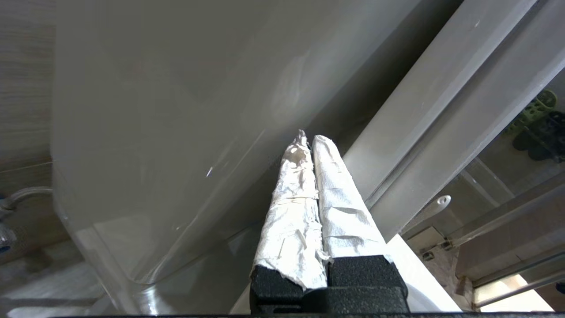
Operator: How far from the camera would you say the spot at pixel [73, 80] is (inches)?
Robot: 7.4 inches
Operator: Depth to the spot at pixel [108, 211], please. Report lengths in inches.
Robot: 8.2 inches
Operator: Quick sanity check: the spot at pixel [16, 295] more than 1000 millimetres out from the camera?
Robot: no
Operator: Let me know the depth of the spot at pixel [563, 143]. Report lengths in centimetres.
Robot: 121.3 centimetres
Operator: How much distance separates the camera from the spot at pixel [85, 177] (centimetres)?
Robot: 21.6 centimetres
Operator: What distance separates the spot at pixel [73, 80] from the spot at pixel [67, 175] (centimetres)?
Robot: 8.9 centimetres
